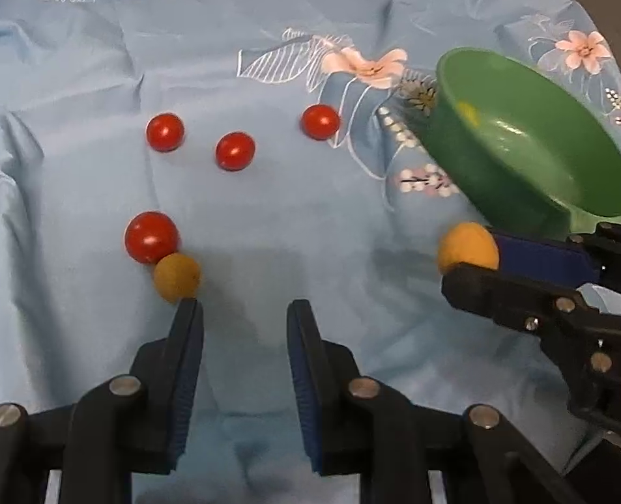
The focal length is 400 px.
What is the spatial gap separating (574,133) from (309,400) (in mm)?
390

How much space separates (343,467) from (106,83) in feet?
0.968

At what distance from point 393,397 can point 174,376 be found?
47mm

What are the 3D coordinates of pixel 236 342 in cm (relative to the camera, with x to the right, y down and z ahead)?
(-3.8, 4.8, 20.6)

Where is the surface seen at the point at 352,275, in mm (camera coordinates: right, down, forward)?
(26, 14, 244)

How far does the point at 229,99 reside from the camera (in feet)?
0.986

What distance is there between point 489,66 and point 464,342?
0.269m

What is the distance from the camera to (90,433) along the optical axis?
0.060 metres

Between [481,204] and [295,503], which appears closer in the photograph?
[295,503]

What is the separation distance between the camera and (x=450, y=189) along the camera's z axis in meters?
0.259

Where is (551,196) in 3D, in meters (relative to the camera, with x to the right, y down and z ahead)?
(0.151, -0.029, 0.214)

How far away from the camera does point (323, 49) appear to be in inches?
13.05

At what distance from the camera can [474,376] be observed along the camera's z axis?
21.0 cm

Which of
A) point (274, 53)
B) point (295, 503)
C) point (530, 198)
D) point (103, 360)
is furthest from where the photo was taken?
point (274, 53)

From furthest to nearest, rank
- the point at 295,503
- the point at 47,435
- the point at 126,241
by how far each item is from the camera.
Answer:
the point at 126,241 > the point at 295,503 > the point at 47,435

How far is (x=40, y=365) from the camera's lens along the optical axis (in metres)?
0.148

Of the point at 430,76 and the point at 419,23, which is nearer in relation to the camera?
the point at 430,76

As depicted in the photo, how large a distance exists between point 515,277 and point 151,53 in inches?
13.28

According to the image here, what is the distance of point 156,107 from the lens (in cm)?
27.5

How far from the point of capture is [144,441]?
2.65 inches

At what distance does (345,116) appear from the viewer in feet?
1.019

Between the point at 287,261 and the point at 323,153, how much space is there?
10.3cm

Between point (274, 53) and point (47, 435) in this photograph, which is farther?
point (274, 53)
